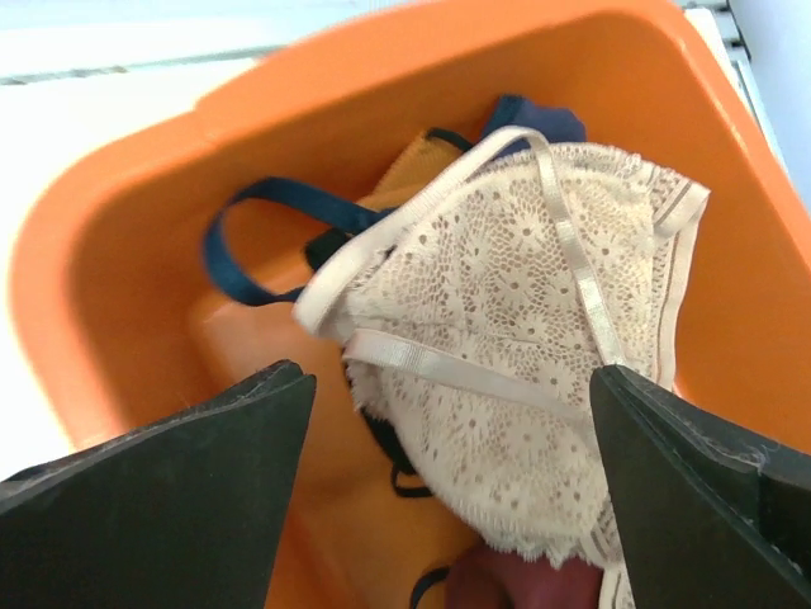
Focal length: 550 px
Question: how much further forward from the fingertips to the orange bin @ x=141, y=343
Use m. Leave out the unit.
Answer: 0.032

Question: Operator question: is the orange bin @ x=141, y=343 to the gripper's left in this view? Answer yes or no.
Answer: Yes

